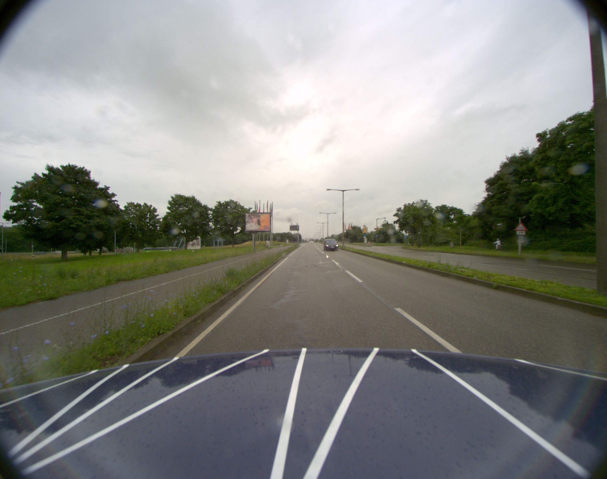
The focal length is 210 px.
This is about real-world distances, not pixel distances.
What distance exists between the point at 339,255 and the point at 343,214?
1659 centimetres

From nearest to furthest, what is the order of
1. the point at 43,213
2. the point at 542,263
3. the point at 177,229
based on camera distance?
the point at 542,263
the point at 43,213
the point at 177,229

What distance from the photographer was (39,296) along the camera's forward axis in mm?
5634

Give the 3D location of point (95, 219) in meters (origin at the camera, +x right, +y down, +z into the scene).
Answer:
(-31.17, -3.36, 31.75)

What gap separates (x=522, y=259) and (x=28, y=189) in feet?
185

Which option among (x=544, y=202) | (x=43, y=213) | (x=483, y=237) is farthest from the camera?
(x=483, y=237)

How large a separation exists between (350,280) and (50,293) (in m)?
9.05

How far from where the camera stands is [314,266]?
1376 cm

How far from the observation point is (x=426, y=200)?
3809 cm

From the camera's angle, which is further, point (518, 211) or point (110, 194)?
point (110, 194)

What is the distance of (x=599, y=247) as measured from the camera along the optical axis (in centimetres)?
442

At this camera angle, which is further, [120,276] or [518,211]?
[518,211]

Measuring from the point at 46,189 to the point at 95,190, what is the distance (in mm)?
5914

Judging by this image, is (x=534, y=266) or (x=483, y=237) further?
(x=483, y=237)

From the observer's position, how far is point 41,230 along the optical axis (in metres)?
30.1

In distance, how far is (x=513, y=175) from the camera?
2511 cm

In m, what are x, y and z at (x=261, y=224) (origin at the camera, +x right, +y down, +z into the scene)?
(-6.14, -2.40, 30.25)

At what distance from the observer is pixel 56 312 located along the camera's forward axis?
189 inches

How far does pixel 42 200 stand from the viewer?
28829mm

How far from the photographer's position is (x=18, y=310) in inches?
187

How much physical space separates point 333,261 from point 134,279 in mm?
12117

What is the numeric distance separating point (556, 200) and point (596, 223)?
22.3 meters

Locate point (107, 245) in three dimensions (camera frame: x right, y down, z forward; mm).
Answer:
(-56363, 1021, 60917)
